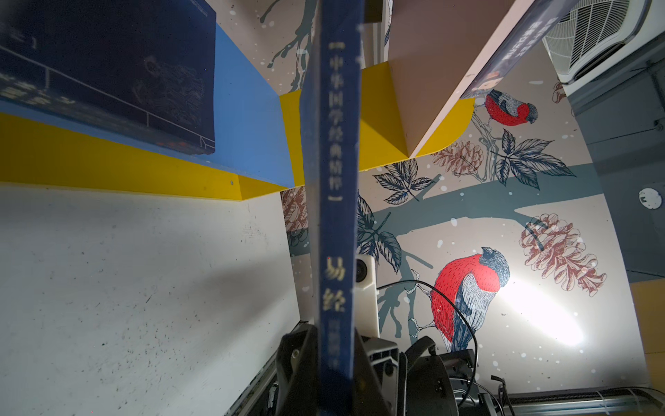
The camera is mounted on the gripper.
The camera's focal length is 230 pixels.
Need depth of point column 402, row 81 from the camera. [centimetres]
That's 40.7 cm.

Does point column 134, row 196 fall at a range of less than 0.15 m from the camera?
No.

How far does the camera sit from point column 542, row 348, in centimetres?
The camera is 67.3 cm from point column 542, row 348.

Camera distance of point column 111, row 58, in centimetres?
13.9 cm, roughly.

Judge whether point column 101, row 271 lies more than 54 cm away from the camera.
No.

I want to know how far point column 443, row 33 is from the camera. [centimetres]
Roughly 21.1 cm.

